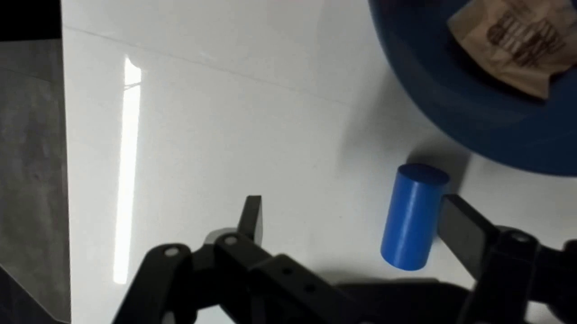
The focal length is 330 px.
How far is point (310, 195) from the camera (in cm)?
22.5
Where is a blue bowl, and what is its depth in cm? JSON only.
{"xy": [515, 127], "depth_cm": 15.1}
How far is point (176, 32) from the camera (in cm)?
19.1
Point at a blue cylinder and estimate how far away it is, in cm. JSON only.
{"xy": [421, 180], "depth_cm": 18.5}
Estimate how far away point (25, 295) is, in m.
1.382
